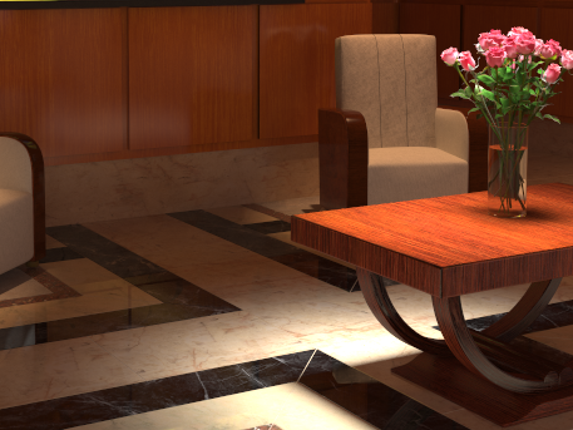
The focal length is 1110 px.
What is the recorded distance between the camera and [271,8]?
6123 millimetres

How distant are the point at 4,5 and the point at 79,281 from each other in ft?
4.81

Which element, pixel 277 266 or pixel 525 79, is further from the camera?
pixel 277 266

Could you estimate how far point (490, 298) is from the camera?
4.61 m

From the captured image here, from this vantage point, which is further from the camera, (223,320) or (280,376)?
(223,320)

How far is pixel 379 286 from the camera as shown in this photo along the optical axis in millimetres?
3543

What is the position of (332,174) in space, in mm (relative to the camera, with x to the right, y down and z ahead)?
(238, -210, 5811)

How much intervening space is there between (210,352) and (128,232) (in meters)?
1.82

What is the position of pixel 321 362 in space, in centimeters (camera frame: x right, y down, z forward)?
(11, 49, 384)

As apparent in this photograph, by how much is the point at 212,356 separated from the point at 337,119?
211 centimetres

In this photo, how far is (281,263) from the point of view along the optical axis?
5.07 m

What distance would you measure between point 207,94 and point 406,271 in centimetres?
310

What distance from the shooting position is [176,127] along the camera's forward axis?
5.94 meters

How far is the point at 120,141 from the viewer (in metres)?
5.78

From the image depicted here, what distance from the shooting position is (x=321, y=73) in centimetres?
639

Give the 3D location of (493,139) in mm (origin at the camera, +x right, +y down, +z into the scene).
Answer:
(645, -239, 3547)

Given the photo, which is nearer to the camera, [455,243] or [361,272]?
[455,243]

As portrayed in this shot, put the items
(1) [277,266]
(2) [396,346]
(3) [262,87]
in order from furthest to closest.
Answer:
(3) [262,87] → (1) [277,266] → (2) [396,346]

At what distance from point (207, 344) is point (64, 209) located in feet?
6.55

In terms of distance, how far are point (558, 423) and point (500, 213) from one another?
0.64 metres

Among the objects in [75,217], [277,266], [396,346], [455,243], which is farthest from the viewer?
[75,217]

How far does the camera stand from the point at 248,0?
235 inches

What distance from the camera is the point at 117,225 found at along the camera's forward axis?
18.9 feet
